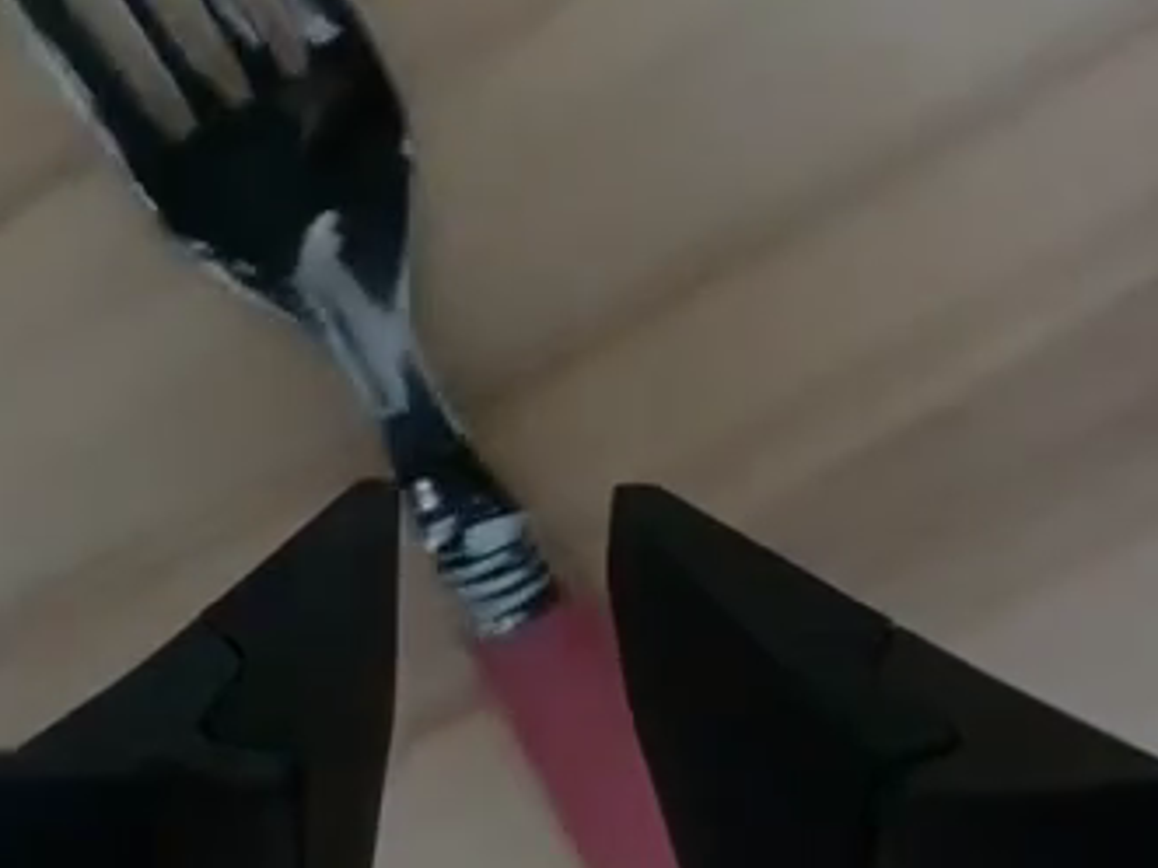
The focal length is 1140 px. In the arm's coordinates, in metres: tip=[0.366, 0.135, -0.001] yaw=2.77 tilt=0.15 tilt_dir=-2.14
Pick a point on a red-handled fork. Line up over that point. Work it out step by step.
Red-handled fork: at (379, 372)
Where the gripper would land: (516, 528)
Offset right in the picture: about -0.014 m
Offset up in the picture: about 0.016 m
Picture right, in the arm's axes = (cos(yaw), sin(yaw)) = (cos(2.77), sin(2.77)) = (-0.932, 0.363)
Picture up, in the arm's axes = (-sin(yaw), cos(yaw)) = (-0.363, -0.932)
Move = offset right * picture right + offset up * picture up = -0.014 * (-0.932, 0.363) + 0.016 * (-0.363, -0.932) = (0.007, -0.020) m
Goal = tip + move = (0.366, 0.135) + (0.007, -0.020) = (0.373, 0.115) m
Distance to move = sqrt(0.007^2 + (-0.020)^2) = 0.021 m
Lined up before moving (within 0.02 m)? 0.021 >= 0.02, so no
